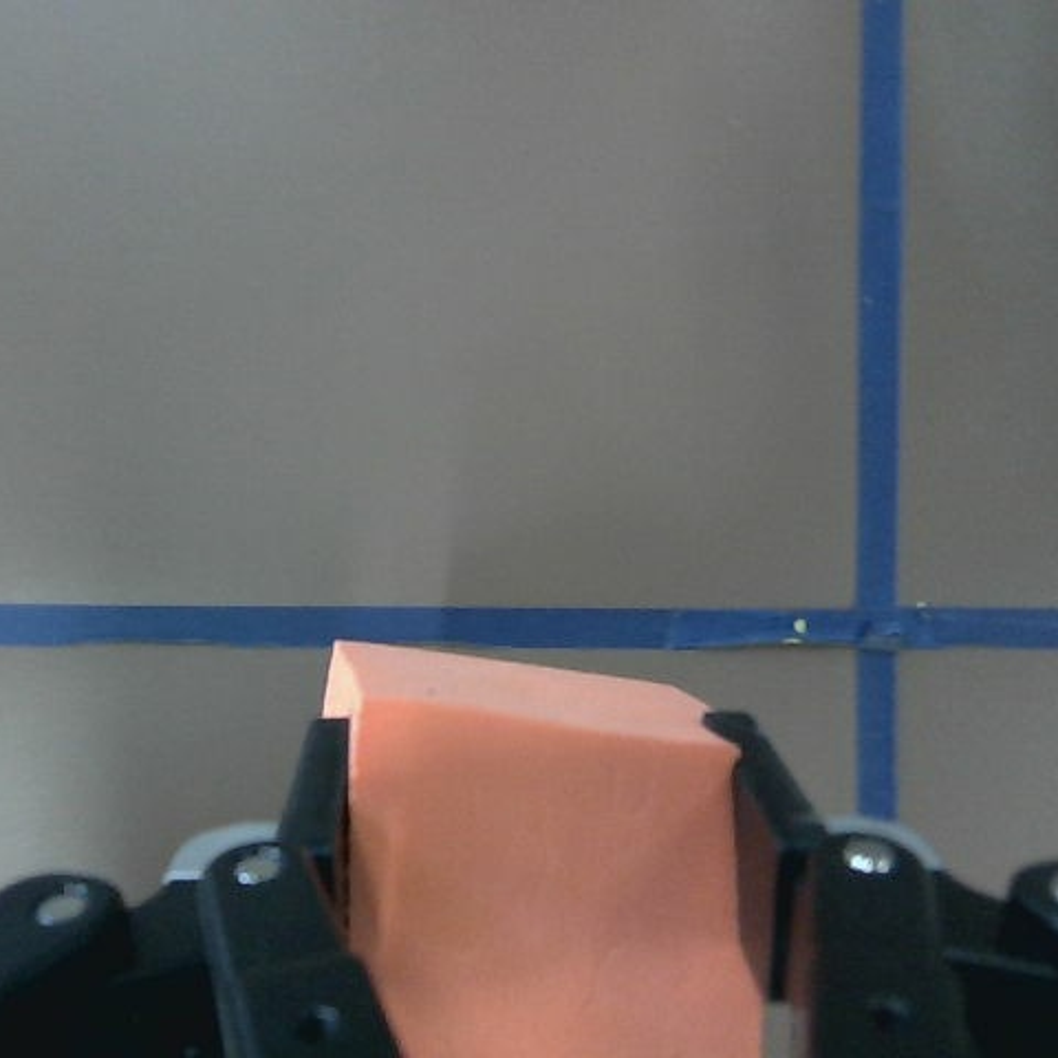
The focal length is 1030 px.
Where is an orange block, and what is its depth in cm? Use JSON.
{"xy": [541, 847], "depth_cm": 13.0}
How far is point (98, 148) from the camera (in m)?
0.25
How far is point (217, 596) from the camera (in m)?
0.25
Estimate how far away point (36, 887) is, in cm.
10.8
